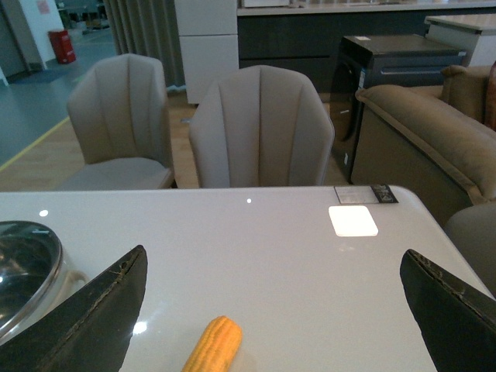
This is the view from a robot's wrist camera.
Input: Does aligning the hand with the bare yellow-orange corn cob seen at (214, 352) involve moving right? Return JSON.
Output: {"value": false}
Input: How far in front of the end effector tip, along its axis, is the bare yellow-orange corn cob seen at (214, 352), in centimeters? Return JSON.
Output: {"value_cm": 14.3}
